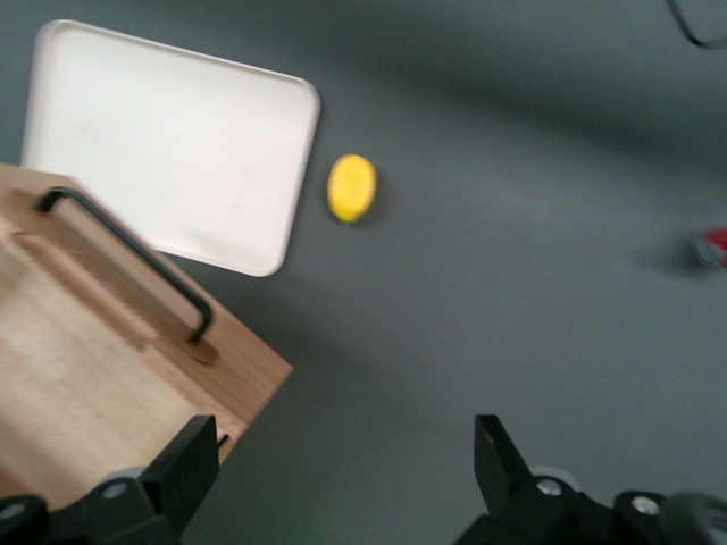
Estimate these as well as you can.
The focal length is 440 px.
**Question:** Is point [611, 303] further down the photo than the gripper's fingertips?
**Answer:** No.

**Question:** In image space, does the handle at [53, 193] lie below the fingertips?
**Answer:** No.

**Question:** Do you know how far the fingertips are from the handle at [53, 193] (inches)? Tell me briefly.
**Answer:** Approximately 12.8 inches.

